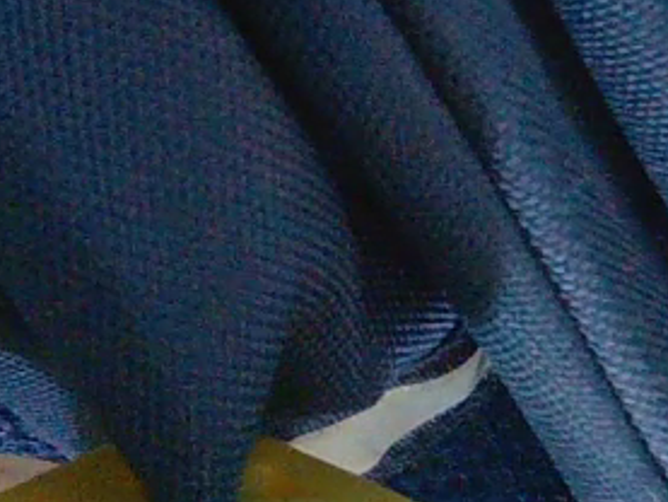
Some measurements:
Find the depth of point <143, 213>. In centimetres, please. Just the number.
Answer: 7
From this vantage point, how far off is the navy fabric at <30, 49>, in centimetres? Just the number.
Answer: 7
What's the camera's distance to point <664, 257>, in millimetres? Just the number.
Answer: 120
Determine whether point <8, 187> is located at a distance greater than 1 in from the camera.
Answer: Yes.
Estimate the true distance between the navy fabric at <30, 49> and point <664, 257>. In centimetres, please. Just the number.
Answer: 8
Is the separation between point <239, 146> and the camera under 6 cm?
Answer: No.
